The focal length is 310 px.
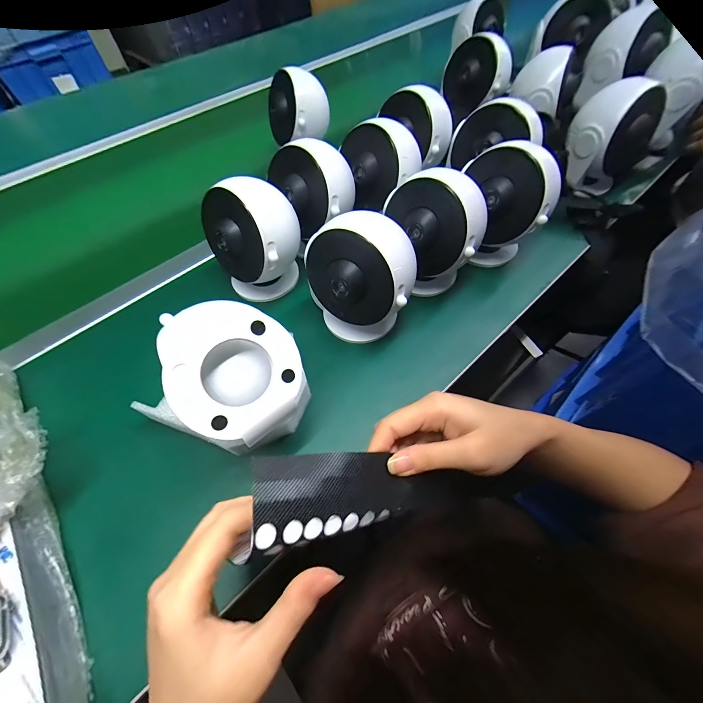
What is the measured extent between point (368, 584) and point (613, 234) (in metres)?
0.553

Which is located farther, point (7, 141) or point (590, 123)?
point (7, 141)

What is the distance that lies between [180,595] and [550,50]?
2.390 ft

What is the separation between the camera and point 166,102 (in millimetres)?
888

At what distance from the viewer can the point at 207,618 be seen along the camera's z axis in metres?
0.138

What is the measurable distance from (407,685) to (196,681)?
185mm

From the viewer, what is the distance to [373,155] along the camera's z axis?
0.368m

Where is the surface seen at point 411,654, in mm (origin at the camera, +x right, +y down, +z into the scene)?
(48, 242, 247)

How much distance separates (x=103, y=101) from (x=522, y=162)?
1089 mm

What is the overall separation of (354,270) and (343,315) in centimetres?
5.9

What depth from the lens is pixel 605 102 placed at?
0.386 metres

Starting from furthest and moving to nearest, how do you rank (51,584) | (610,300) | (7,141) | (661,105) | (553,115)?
(7,141), (610,300), (553,115), (661,105), (51,584)

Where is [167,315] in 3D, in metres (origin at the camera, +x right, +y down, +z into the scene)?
(-0.147, -0.029, 0.248)

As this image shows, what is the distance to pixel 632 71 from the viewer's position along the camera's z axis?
0.433 meters

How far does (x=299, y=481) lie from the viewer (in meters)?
0.164

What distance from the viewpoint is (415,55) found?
1.364 metres

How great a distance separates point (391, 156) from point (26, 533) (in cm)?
48.2

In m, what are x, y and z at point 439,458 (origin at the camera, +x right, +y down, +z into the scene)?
(0.054, 0.065, 0.188)

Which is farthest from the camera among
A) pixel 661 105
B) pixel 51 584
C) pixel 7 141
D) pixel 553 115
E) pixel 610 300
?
pixel 7 141

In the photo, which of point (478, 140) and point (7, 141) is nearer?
point (478, 140)

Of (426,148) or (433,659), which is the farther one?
(426,148)

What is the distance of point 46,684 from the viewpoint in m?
0.187

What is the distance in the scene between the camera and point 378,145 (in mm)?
359
